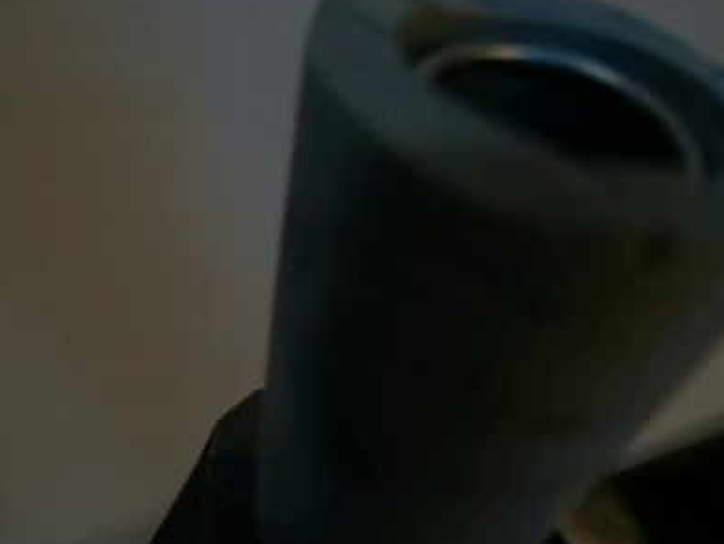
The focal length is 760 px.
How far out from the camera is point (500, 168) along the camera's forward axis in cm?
4.9

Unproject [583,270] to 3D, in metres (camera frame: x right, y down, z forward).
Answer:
(0.014, 0.000, 0.048)

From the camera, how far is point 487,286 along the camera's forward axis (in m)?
0.049

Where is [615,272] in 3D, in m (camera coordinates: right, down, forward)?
(0.016, 0.000, 0.048)

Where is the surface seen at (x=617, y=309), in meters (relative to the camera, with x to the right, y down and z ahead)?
(0.016, 0.002, 0.050)

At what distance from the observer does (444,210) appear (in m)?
0.047

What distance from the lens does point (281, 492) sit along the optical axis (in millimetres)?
59

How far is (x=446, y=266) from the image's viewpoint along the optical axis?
0.049 metres

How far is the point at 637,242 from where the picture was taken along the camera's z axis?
4.7cm

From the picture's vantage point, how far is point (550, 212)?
47mm

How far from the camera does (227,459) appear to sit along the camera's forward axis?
0.073 meters

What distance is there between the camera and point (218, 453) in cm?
7.4
